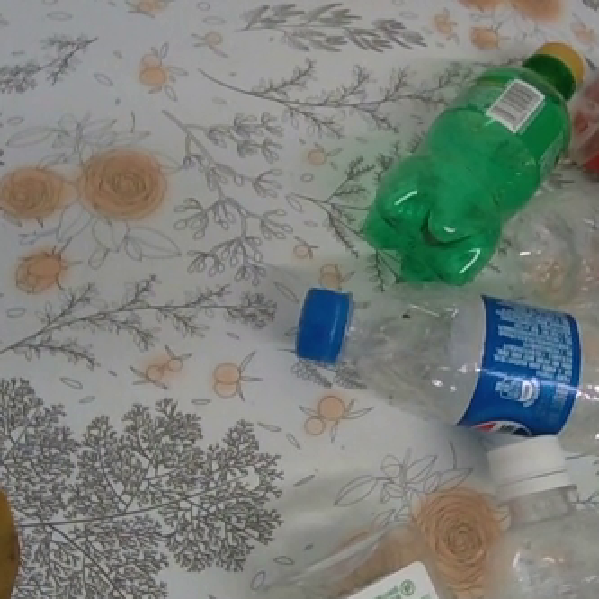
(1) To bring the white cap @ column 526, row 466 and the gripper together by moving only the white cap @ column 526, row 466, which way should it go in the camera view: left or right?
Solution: left
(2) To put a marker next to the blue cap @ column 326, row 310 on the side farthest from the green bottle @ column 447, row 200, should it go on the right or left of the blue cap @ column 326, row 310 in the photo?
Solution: left
